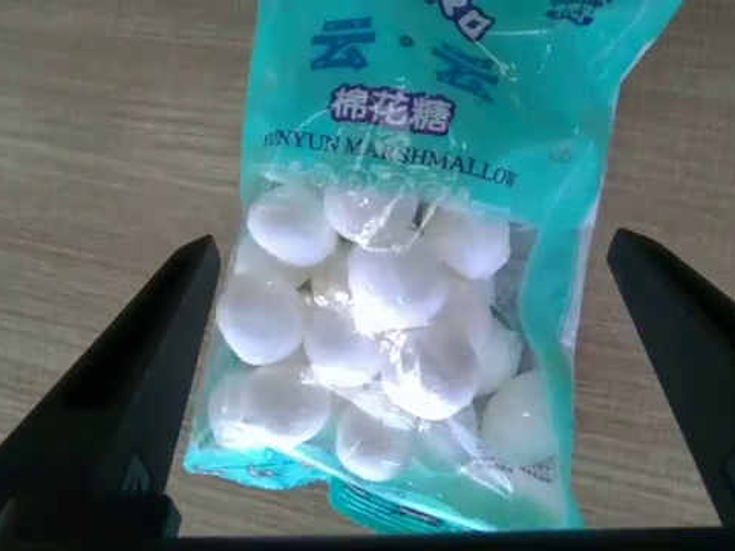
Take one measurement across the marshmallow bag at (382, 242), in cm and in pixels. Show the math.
True span ≈ 9.9 cm
Edges: (244, 220), (583, 274)
Apparent span = √((583 − 244)² + (274 − 220)²) = 343 px
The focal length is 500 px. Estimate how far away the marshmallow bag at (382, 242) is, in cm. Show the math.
Distance = focal length × true span ÷ apparent span = 500 × 9.9 ÷ 343 = 14.4 cm
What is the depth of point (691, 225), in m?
0.170
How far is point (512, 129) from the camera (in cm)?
12.6
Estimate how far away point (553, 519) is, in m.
0.142
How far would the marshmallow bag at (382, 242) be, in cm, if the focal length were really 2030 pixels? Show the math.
Distance = focal length × true span ÷ apparent span = 2030 × 9.9 ÷ 343 = 58.6 cm
